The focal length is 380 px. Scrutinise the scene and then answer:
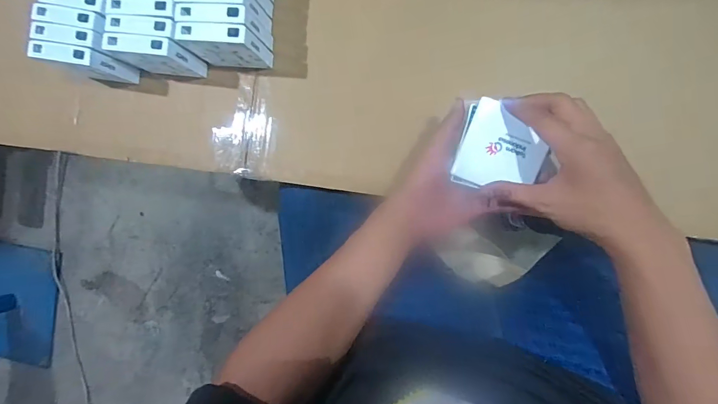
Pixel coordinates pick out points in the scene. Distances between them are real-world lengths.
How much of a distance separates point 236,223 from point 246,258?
0.423 ft

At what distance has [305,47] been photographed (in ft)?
1.624

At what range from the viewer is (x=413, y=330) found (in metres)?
0.425

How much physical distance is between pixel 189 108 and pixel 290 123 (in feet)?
0.486

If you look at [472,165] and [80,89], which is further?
[80,89]

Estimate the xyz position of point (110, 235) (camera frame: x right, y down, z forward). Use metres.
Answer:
(-0.944, 0.125, 1.426)

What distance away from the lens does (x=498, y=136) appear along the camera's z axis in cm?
38.8

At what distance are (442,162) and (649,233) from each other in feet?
0.631

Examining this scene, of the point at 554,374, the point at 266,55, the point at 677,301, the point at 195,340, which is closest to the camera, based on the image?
the point at 677,301

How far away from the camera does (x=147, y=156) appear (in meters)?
0.543

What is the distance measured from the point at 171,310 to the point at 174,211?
37.0 centimetres

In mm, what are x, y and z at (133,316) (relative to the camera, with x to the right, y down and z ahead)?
(-848, 430, 1414)

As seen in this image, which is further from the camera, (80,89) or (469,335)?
(80,89)

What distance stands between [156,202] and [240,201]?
0.329m

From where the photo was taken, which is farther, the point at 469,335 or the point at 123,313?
the point at 123,313

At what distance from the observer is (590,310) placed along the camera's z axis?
424 millimetres

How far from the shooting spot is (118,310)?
1.427 metres

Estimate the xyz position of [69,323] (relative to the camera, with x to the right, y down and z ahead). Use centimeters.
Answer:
(-110.9, 46.6, 144.1)

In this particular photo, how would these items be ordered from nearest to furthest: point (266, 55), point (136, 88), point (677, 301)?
point (677, 301)
point (266, 55)
point (136, 88)

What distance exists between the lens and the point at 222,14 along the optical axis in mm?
423

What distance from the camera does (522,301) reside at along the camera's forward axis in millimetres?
438

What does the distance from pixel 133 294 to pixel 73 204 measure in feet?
1.399

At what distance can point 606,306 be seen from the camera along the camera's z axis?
422 mm
